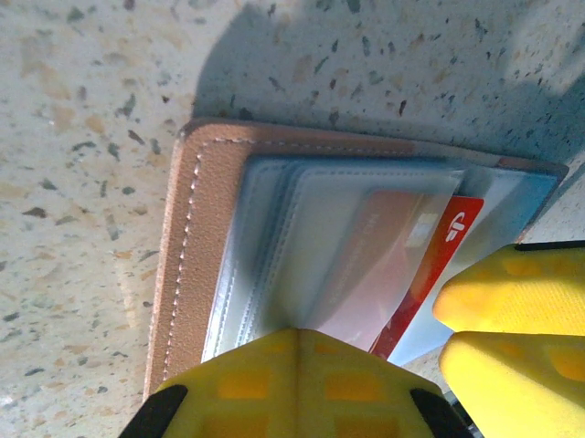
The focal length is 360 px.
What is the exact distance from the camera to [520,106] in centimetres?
11.2

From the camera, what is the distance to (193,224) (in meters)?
0.066

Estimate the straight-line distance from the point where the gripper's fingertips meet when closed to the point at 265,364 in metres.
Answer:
0.023

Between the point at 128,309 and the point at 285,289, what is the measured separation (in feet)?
0.111

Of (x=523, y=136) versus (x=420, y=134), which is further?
(x=523, y=136)

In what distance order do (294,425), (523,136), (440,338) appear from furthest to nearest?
1. (440,338)
2. (523,136)
3. (294,425)

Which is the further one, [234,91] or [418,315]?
[418,315]

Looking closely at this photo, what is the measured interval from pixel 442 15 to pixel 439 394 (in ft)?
0.249

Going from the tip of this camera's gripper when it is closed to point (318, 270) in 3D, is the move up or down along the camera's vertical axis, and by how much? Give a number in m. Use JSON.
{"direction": "up", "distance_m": 0.022}

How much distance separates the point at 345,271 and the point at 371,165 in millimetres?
29

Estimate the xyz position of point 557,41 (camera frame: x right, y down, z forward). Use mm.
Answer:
(78, -52, 103)

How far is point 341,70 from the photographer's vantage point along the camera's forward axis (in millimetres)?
70

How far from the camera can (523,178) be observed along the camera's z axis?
12.8cm

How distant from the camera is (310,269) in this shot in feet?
0.272

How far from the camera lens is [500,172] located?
11.5 cm

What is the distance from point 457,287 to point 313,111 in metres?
0.086

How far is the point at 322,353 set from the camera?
0.247 ft

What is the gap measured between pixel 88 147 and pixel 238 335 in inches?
2.09

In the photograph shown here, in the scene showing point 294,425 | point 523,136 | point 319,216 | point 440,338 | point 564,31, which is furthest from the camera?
point 440,338

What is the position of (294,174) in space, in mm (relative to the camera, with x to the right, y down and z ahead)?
(0, -8, 67)

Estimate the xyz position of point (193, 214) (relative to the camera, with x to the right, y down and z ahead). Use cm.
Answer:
(-1.8, -0.1, 6.5)

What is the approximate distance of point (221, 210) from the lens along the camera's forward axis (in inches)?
2.67

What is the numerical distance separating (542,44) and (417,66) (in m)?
0.050

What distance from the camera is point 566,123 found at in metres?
0.137

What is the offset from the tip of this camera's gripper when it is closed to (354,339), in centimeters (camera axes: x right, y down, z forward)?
(1.9, 0.5, 2.1)

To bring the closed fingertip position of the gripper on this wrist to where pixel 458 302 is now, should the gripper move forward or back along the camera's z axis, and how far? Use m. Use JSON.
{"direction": "forward", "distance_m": 0.031}

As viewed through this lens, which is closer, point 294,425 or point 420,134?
point 294,425
